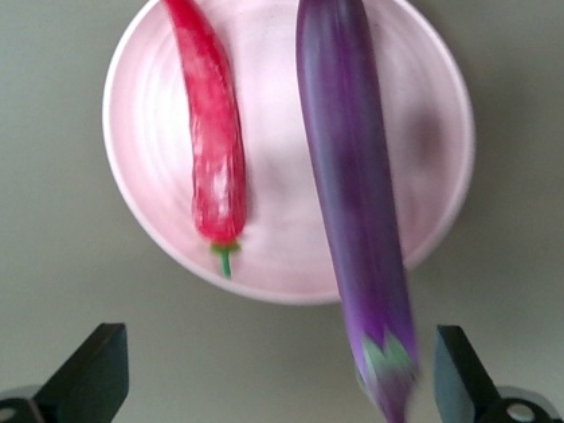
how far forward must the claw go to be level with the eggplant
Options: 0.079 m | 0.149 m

0.079 m

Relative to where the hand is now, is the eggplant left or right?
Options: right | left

right

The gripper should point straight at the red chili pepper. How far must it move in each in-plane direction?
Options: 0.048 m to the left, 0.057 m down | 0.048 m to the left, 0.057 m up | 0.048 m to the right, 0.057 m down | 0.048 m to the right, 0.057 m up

0.048 m to the left, 0.057 m up

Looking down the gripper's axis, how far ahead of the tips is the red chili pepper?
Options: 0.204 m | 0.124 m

0.124 m

